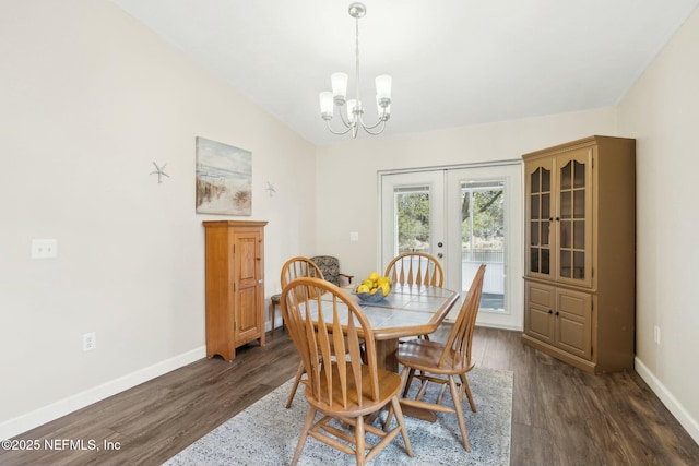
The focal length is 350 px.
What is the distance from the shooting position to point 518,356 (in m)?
3.14

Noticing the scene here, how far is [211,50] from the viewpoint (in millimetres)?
2965

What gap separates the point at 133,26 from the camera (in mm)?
2596

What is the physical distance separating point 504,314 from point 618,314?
4.22 feet

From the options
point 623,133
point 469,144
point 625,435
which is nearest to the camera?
point 625,435

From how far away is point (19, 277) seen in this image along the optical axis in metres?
2.00

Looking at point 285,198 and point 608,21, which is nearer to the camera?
point 608,21

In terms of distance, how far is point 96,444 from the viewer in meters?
1.88

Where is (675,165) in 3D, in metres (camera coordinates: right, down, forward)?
(2.07, -0.43, 2.20)

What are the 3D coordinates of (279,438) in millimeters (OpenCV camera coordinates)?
(-391, 1140, 1923)

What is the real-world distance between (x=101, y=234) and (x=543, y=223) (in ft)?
12.0

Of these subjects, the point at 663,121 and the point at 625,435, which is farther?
the point at 663,121

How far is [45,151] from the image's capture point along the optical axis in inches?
82.7

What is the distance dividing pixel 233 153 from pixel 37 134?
5.21 ft

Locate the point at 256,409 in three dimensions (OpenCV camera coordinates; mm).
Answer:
(-600, 1136, 2223)

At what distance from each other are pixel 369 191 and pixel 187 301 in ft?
8.42

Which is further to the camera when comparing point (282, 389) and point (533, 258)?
point (533, 258)

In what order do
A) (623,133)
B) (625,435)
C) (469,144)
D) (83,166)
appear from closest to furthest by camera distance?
(625,435) < (83,166) < (623,133) < (469,144)

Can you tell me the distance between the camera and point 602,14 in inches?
89.0

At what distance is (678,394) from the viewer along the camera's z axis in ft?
6.93

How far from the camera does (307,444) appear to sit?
73.4 inches

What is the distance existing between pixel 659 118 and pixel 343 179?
3.25 m

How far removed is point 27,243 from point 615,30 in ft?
13.1
